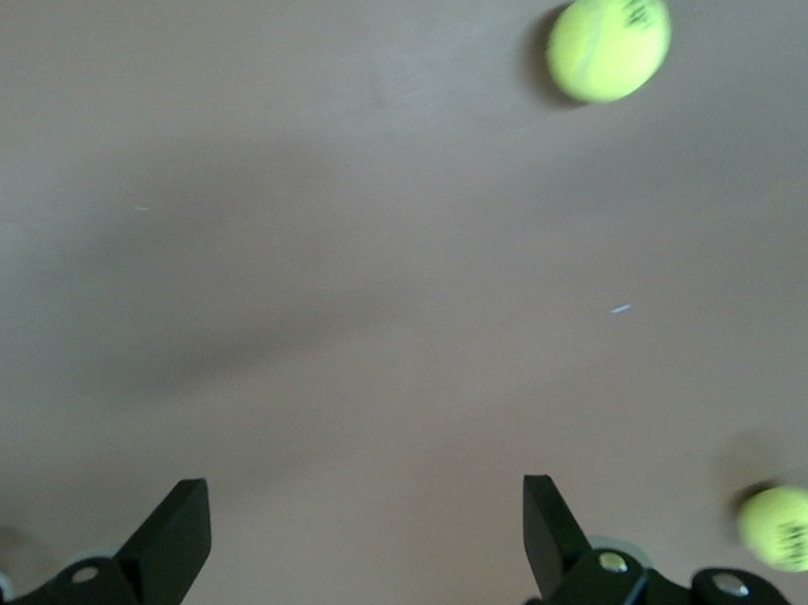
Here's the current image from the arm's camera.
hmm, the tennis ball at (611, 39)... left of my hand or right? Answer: right
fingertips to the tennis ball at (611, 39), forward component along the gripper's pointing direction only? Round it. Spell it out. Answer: seventeen centimetres
